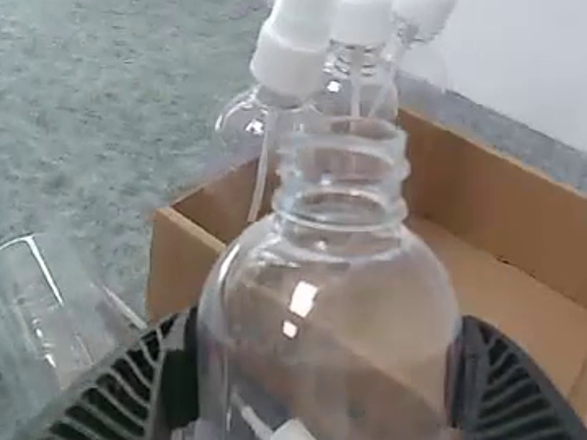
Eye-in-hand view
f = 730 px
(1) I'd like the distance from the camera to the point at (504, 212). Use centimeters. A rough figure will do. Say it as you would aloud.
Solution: thirty-five centimetres
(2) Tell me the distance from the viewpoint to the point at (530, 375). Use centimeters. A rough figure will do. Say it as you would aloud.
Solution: eleven centimetres
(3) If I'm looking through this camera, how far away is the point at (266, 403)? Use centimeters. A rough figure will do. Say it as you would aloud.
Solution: eleven centimetres
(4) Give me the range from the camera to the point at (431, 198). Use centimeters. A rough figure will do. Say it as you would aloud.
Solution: thirty-seven centimetres
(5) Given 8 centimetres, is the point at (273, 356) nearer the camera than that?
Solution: no
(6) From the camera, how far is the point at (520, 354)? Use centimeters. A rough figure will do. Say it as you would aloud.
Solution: eleven centimetres
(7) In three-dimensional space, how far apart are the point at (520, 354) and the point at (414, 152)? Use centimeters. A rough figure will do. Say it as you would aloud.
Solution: twenty-six centimetres
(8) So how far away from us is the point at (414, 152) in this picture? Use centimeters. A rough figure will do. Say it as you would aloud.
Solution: thirty-seven centimetres
